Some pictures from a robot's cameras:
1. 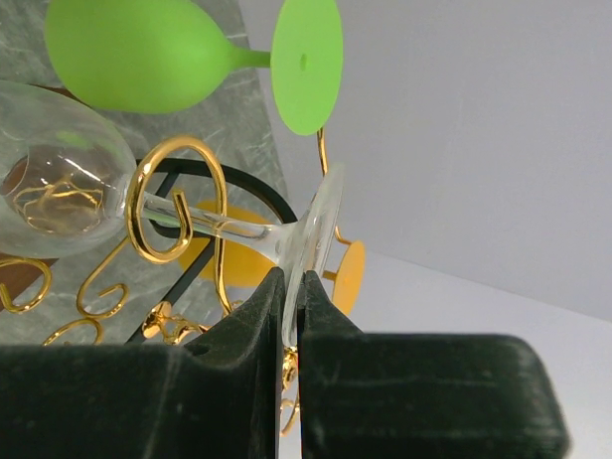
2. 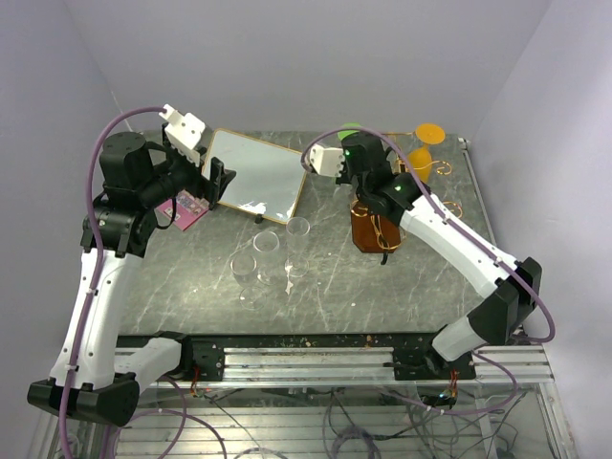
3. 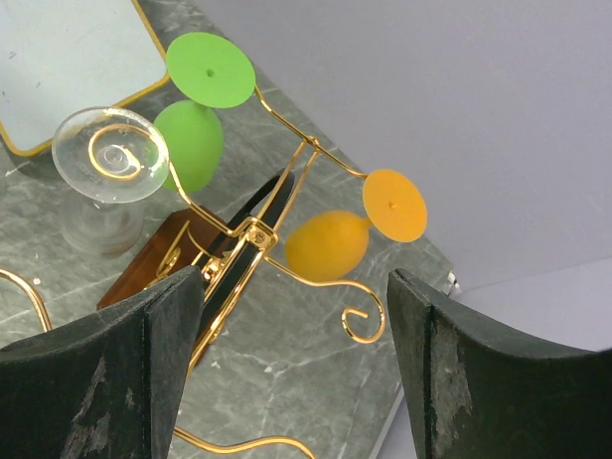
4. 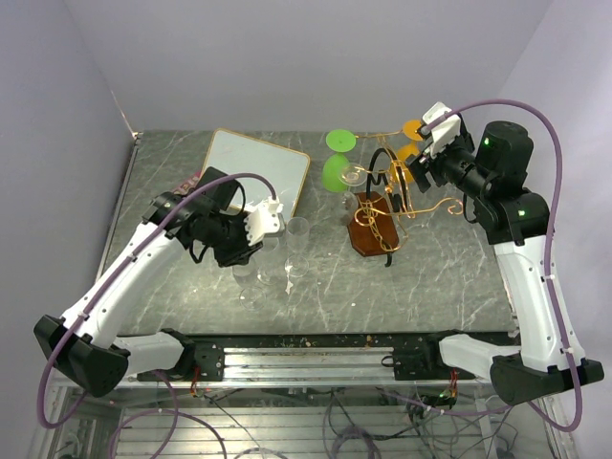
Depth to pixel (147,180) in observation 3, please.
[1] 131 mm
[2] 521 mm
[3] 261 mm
[3] 261 mm
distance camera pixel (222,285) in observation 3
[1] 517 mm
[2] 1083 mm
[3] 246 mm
[3] 246 mm
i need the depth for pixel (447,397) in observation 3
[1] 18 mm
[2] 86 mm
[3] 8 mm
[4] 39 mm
[2] 86 mm
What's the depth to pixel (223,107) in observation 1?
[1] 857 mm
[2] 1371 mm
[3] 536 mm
[3] 536 mm
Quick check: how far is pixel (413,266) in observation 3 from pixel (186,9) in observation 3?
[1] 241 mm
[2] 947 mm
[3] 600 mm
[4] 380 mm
[3] 600 mm
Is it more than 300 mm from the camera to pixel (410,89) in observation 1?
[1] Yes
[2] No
[1] Yes
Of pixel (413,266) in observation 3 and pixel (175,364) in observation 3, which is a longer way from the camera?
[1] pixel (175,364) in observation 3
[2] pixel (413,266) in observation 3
[2] pixel (413,266) in observation 3
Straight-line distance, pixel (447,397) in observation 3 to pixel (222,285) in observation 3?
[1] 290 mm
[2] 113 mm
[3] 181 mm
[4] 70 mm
[3] 181 mm
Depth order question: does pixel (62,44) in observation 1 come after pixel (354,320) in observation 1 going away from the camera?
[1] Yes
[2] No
[2] No
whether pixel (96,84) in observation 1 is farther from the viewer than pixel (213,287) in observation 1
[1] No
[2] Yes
[1] No
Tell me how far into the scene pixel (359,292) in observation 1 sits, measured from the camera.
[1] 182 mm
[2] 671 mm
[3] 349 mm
[2] 671 mm
